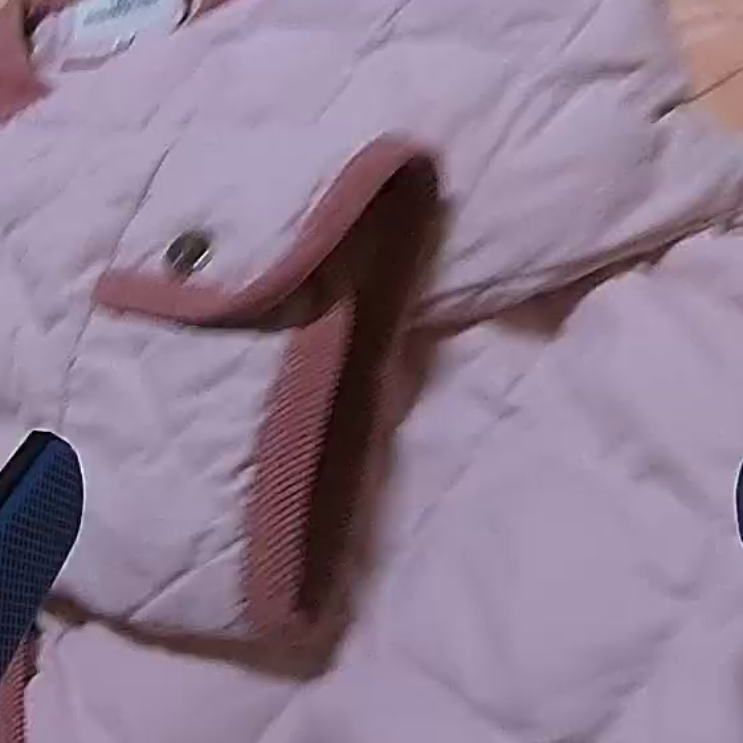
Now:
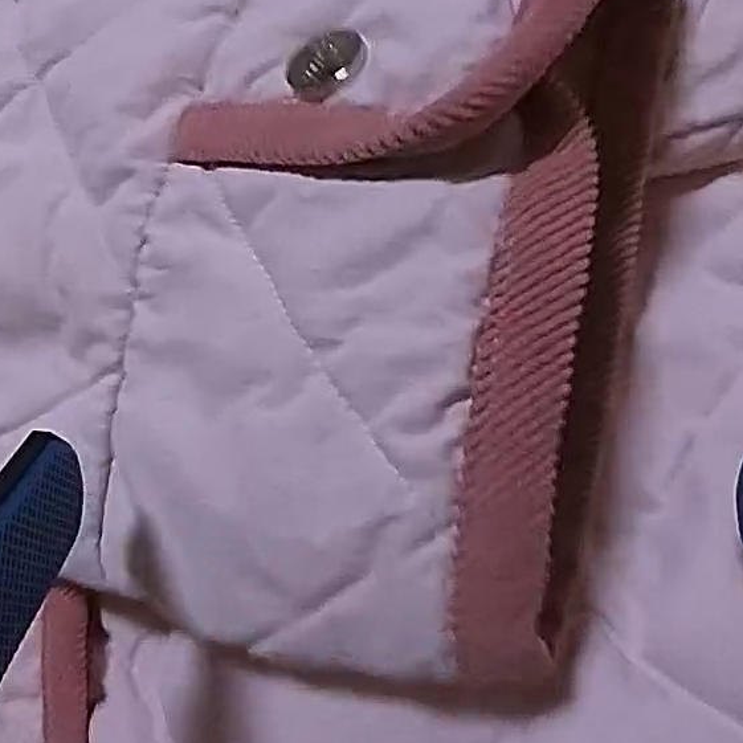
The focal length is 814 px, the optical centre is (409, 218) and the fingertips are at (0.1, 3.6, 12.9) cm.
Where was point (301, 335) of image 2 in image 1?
[163, 424]
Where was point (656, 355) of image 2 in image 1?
[409, 449]
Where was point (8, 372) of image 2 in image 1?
out of view
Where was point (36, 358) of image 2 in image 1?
[2, 432]
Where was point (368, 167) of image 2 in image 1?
[209, 324]
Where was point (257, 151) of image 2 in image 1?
[144, 308]
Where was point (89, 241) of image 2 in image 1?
[38, 357]
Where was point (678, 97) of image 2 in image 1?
[437, 272]
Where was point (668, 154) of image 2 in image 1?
[427, 312]
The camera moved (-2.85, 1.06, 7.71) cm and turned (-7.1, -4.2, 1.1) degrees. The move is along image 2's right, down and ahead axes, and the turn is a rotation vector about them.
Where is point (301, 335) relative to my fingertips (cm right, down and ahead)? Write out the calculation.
Match in image 1: (163, 424)
Lens distortion: too large to triangulate
Depth by eye ≈ 12.8 cm
Right of the camera = (x - centre x) · depth / focal length = (301 - 409) · 12.8 / 814 = -1.7 cm
Down from the camera = (y - centre y) · depth / focal length = (335 - 218) · 12.8 / 814 = 1.8 cm
Offset = (right, down, depth) - fingertips = (-1.7, 1.8, 12.8) - (0.1, 3.6, 12.9) = (-1.8, -1.8, -0.1) cm
Would the fingertips close on that exact spot? maybe
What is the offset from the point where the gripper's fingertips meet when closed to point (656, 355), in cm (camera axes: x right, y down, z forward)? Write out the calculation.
Match in image 1: (409, 449)
Lens distortion: small
With the camera's turn undone = (409, 449) rotated by (7.1, 4.2, -1.1) degrees = (471, 343)
Parallax in x = 471 - 656 = -185 px
Pixels from centre = 471 - 409 = 62 px
Depth = (focal length · move right - pixels from centre · move ahead) / parallax = (814 · (-2.85) - 62 · 7.71) / (-185) = (-2319.9 - 478.02) / (-185) = -2797.92 / (-185) = 15.1 cm
Right of the camera ≈ 4.8 cm
Down from the camera ≈ 2.7 cm
Offset = (right, down, depth) - fingertips = (4.8, 2.7, 15.1) - (0.1, 3.6, 12.9) = (4.7, -0.9, 2.2) cm
Would the fingertips close on that exact spot? no
